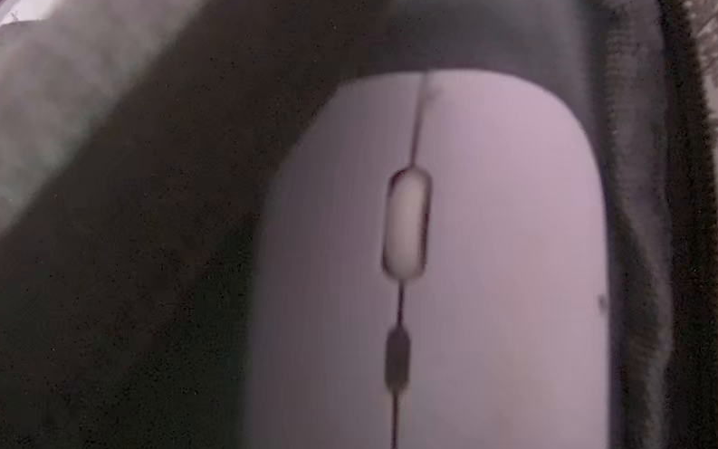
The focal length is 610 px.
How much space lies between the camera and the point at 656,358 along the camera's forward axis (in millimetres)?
99

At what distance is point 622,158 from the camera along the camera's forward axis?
100 mm

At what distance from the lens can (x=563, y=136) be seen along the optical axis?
0.266 ft

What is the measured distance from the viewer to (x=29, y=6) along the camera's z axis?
35.5 cm

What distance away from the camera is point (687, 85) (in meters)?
0.11

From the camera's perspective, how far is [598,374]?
77mm
